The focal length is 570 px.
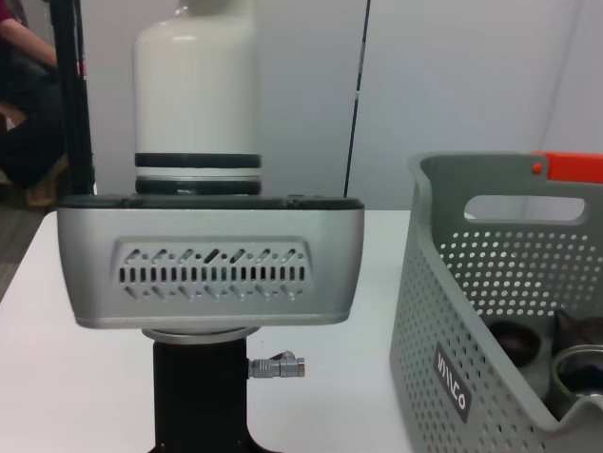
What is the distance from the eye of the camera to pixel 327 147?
0.90 metres

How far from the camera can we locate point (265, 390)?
486mm

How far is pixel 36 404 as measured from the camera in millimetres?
459

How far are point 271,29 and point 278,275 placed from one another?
680 millimetres

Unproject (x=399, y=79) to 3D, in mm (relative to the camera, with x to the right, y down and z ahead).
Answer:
(144, -215, 845)

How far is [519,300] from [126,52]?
59.4cm

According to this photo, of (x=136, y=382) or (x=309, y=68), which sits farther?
(x=309, y=68)

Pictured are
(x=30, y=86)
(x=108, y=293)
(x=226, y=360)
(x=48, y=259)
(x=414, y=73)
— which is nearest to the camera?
(x=108, y=293)

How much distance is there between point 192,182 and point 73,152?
44.13 inches

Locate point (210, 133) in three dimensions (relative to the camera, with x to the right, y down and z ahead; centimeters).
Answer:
(-3.4, -3.5, 21.5)

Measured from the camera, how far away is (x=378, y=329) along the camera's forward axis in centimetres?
57.0

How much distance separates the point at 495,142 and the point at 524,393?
2.183 ft

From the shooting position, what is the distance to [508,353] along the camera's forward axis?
532mm

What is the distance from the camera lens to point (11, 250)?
6.915ft

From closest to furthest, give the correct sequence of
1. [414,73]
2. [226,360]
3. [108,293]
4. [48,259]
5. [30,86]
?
[108,293] < [226,360] < [48,259] < [414,73] < [30,86]

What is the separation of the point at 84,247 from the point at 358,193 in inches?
30.22

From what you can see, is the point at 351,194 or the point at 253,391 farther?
the point at 351,194

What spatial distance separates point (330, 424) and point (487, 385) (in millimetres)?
180

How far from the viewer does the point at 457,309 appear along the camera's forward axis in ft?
1.09

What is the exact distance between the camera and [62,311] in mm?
567

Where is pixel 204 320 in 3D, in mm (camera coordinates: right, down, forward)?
(-34, 33, 201)

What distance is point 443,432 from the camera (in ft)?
1.21
